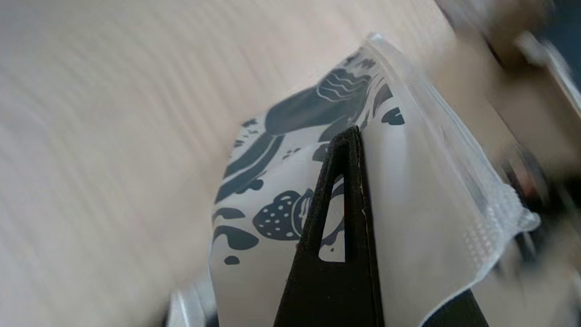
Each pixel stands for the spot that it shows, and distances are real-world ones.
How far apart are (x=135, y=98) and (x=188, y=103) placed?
0.111ft

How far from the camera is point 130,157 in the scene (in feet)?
0.861

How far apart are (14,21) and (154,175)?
0.412 ft

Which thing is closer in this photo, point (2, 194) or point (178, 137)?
point (2, 194)

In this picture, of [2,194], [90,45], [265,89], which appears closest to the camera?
[2,194]

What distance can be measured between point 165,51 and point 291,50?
99mm

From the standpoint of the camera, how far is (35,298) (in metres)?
0.226

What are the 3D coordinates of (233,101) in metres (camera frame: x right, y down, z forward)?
(-0.041, -0.046, 0.298)

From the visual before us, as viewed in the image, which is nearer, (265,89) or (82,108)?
(82,108)

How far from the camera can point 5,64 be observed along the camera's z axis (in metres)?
0.248

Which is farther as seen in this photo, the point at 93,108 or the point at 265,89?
the point at 265,89

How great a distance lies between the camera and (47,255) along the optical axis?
0.233 metres

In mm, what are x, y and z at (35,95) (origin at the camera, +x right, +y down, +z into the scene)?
(-152, -41, 250)

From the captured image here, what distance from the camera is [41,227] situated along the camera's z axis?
23.4 cm

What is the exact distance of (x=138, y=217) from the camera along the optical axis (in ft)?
0.842

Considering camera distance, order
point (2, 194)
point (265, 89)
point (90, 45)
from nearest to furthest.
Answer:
point (2, 194) < point (90, 45) < point (265, 89)

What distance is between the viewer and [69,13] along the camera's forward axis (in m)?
0.268

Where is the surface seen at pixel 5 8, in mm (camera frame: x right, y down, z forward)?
(-173, -95, 255)

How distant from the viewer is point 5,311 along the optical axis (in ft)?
0.720

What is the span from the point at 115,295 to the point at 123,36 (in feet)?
0.551

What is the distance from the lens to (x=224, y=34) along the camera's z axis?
0.307 m

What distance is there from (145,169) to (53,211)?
5.5cm

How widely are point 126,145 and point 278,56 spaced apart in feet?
0.438
